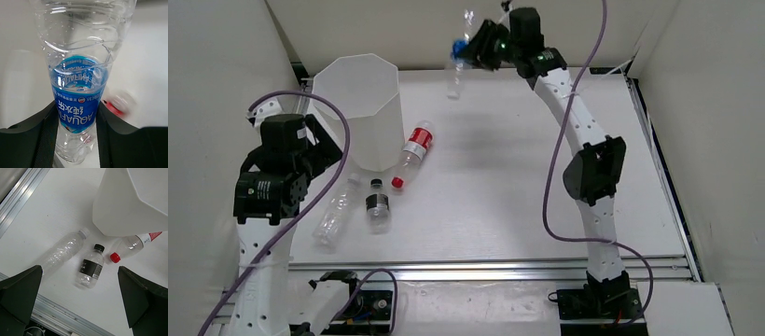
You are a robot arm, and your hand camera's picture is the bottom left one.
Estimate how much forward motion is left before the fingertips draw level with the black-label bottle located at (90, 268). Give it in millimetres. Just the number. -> 137
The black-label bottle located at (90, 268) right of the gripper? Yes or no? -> yes
